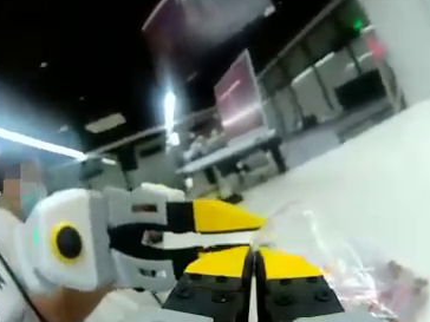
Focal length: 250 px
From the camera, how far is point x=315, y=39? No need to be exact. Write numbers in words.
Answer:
Three hundred fifty-six centimetres.
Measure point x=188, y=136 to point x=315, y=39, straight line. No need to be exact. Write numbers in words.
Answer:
Two hundred ninety centimetres.
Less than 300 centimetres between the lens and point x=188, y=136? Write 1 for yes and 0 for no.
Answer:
0
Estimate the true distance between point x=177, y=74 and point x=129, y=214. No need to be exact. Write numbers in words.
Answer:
Eighty-one centimetres.
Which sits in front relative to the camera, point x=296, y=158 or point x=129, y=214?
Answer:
Point x=129, y=214.
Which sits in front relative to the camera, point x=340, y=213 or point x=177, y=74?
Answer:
Point x=340, y=213.
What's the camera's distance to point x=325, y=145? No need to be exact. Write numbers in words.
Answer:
Two hundred twenty-four centimetres.
